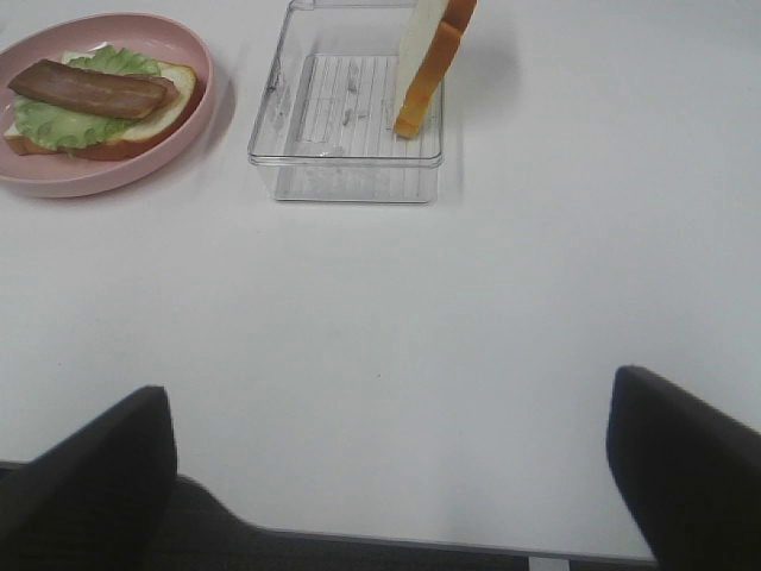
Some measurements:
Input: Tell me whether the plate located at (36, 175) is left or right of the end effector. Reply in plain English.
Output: From the hand's current position, the plate located at (36, 175) is to the left.
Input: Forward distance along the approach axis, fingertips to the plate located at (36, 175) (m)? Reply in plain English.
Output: The along-axis distance from the fingertips to the plate located at (36, 175) works out to 0.348 meters.
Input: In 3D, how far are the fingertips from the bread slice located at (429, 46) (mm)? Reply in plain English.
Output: The bread slice located at (429, 46) lies roughly 322 millimeters from the fingertips.
